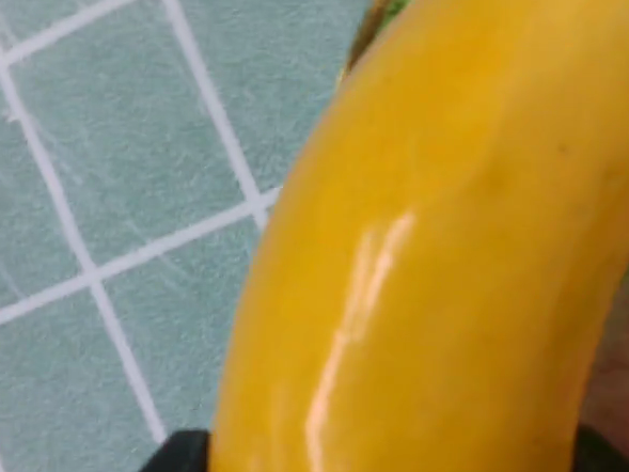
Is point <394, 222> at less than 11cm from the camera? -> yes
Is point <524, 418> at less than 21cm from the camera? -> yes
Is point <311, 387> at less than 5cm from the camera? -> no
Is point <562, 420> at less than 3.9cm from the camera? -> no
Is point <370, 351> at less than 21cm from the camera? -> yes
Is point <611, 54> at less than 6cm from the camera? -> no
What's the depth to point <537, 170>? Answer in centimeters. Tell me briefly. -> Looks like 8.3cm.
